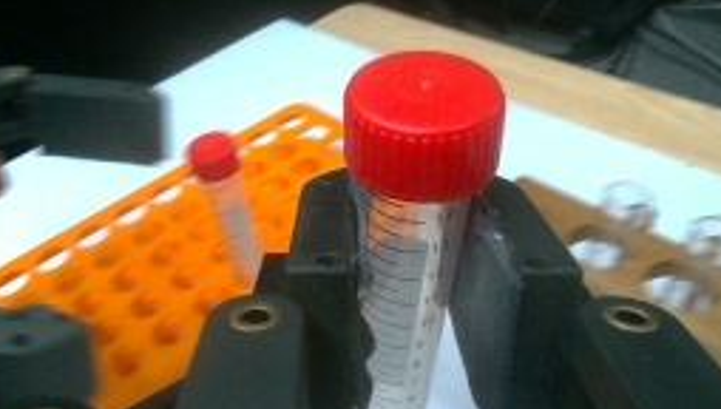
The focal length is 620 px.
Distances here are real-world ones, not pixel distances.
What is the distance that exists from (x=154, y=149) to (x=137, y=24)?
1.046m

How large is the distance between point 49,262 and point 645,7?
1.765m

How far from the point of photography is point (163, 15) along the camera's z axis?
1.176 metres

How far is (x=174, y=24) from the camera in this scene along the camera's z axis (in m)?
1.205

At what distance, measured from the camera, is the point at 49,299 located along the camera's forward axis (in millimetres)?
294

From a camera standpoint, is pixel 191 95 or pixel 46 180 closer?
pixel 46 180

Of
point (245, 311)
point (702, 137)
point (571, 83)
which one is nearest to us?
point (245, 311)

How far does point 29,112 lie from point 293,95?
33.1 cm

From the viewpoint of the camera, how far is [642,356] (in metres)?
0.065

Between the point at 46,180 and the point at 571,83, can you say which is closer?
the point at 46,180

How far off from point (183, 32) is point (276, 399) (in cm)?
128.0

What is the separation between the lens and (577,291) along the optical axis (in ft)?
0.248

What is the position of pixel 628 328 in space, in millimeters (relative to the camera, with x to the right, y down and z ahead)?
(30, 14, 70)

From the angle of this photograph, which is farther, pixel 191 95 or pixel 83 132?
pixel 191 95

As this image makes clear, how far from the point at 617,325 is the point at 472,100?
3.2cm

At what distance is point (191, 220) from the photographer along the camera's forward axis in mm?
323

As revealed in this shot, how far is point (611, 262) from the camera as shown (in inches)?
8.56

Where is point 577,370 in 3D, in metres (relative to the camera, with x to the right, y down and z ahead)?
(0.025, 0.019, 0.072)

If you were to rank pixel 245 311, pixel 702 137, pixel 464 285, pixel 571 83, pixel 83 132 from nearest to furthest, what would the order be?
pixel 245 311
pixel 464 285
pixel 83 132
pixel 702 137
pixel 571 83

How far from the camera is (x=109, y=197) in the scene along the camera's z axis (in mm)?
428

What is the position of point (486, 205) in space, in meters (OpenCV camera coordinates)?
(0.018, 0.000, 0.090)

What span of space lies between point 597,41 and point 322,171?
1526mm

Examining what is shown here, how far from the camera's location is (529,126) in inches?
16.83
